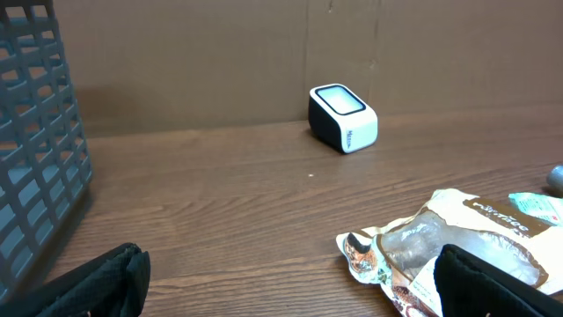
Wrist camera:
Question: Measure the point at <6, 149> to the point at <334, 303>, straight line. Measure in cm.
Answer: 30.7 centimeters.

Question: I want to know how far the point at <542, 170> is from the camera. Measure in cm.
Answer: 44.9 centimeters.

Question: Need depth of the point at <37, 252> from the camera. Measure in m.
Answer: 0.263 meters.

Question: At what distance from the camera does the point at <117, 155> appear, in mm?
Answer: 513 millimeters.

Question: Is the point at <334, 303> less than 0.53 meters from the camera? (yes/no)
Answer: Yes.

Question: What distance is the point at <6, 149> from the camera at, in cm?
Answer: 22.8 centimeters.

